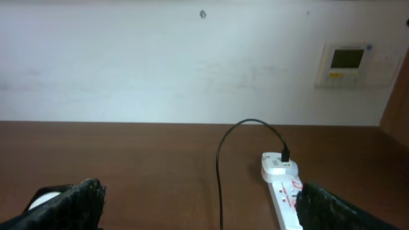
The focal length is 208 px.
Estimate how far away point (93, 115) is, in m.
0.71
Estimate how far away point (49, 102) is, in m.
0.69
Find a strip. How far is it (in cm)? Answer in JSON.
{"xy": [281, 195], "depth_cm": 39.4}
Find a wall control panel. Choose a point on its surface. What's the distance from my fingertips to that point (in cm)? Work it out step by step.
Where the fingertips would meet: pixel (202, 190), depth ≈ 9.5 cm
Wall control panel: pixel (349, 62), depth ≈ 59.3 cm
Ahead = object depth - fingertip depth = 59.3 - 9.5 = 49.8 cm
Right of the fingertips ≈ 42.4 cm
Down from the fingertips ≈ -18.4 cm
Total distance = √(ahead² + right² + down²) = √(49.8² + 42.4² + (-18.4)²) = 67.9 cm
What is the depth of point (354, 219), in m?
0.06
